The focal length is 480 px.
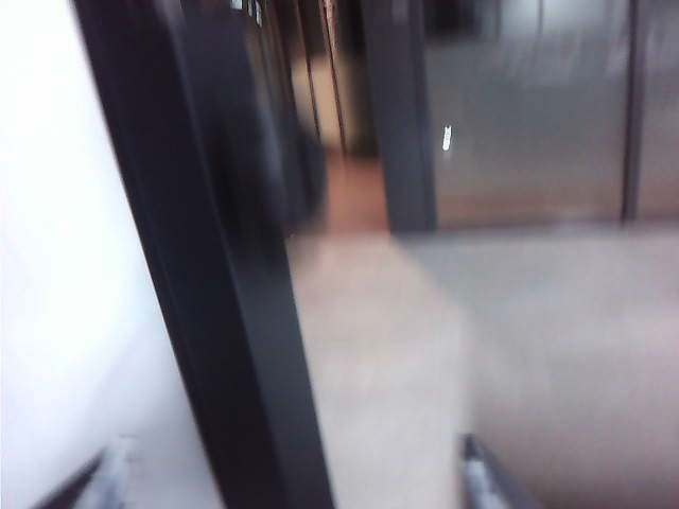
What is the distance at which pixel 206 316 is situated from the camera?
0.483 feet

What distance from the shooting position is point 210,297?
0.145m

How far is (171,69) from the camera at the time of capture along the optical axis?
0.413 ft

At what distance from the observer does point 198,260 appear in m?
0.142

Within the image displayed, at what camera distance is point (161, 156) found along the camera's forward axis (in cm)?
13.3

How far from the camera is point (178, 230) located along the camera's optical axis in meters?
0.139

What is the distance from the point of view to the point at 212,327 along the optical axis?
14.8cm

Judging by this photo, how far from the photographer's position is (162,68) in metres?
0.126

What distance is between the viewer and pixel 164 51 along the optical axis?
125 millimetres

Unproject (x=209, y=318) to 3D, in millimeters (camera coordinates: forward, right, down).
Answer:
(148, -42, 20)
